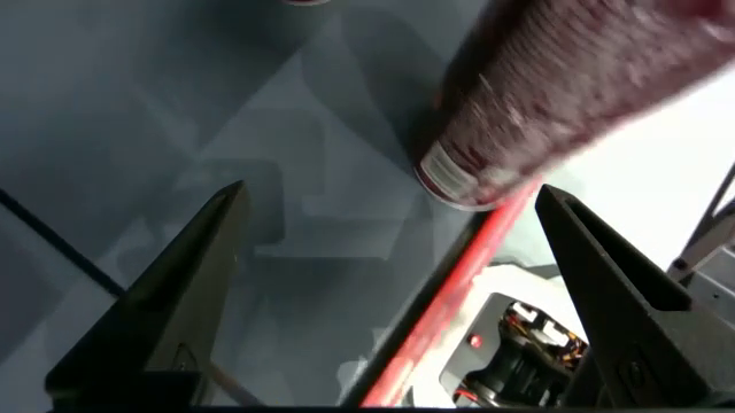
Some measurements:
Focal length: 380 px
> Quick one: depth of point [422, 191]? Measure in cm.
20.6 cm.
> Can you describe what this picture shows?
A gripper's two black jaws are seen over a shiny grey surface with a red edge, with a dark red cylindrical container near that edge and some machinery with exposed wiring beyond it.
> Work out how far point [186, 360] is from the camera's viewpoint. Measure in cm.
8.2 cm.
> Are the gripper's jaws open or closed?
The gripper's jaws are open, with a wide gap between them.
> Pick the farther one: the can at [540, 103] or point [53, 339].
Point [53, 339].
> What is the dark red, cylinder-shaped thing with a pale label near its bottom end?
It looks like a can or bottle with a dark red, patterned surface.
